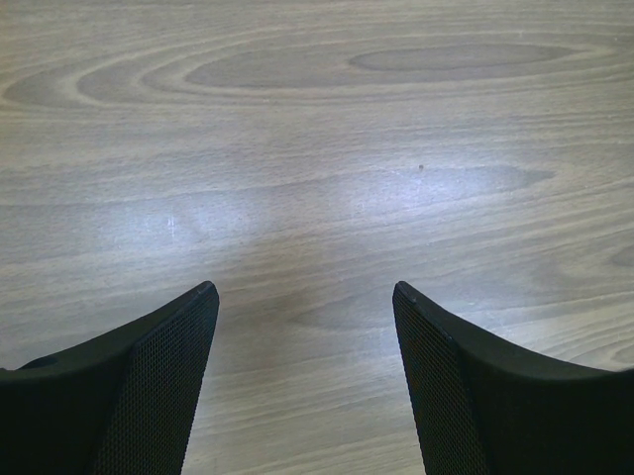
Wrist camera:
Give me the difference in range between the spot at pixel column 458, row 251 and the spot at pixel column 55, row 321, the first being farther. Answer in meters. Answer in a sentence. -> Along the viewing axis, the spot at pixel column 458, row 251 lies beyond the spot at pixel column 55, row 321 by 0.037 m.
What depth would a depth sensor at the camera report for the spot at pixel column 40, row 353 (meters)? Answer in a sentence. -> The distance between the camera and the spot at pixel column 40, row 353 comes out to 0.204 m.
Compute the depth of the spot at pixel column 12, row 235 in camera coordinates. Answer in meters. Answer in a sentence. -> From the lens, the spot at pixel column 12, row 235 is about 0.202 m away.
